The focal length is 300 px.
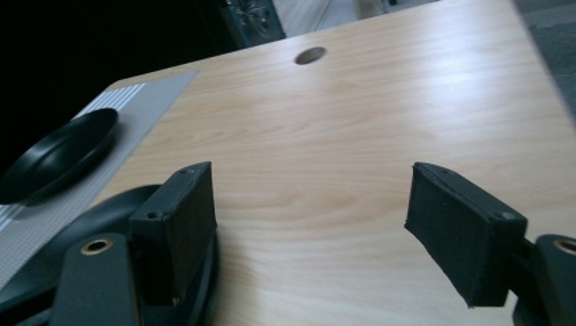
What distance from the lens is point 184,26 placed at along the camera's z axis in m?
1.337

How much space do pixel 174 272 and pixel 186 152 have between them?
1.060ft

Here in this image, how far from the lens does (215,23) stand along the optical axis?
4.801ft

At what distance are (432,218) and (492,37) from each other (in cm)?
32.1

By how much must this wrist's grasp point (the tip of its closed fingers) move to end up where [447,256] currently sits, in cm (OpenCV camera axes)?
(3.5, 1.9, -3.1)

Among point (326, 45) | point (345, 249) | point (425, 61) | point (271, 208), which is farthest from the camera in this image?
point (326, 45)

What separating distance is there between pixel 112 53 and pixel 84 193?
0.924m

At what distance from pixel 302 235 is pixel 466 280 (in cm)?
16.1

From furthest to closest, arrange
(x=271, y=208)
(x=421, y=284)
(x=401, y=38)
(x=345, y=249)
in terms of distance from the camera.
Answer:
1. (x=401, y=38)
2. (x=271, y=208)
3. (x=345, y=249)
4. (x=421, y=284)

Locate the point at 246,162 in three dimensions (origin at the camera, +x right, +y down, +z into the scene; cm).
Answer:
(-4.4, 0.0, 31.7)

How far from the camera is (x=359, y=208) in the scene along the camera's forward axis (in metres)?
0.226

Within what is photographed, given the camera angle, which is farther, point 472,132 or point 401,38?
point 401,38

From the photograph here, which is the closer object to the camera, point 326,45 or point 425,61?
point 425,61

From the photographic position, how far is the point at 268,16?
1.976 metres

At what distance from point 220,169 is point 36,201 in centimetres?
31.0

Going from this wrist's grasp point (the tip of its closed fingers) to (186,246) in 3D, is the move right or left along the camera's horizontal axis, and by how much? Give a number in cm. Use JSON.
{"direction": "left", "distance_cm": 3.5}

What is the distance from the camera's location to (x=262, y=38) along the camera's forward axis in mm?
1972

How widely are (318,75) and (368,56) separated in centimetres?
6.8

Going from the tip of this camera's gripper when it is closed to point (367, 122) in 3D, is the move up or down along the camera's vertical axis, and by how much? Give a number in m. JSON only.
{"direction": "up", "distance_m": 0.046}

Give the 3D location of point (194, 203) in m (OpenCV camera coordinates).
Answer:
(-0.026, 0.011, 0.082)

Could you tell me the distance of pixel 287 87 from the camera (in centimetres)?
39.6

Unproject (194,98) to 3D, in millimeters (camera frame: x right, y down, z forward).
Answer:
(-151, -105, 482)

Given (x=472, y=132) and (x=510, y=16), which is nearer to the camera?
(x=472, y=132)

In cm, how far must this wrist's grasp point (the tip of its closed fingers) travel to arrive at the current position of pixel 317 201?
13.7

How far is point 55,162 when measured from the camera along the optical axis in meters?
0.503

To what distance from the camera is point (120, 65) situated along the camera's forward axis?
44.60 inches

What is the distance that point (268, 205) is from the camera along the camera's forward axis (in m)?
0.263
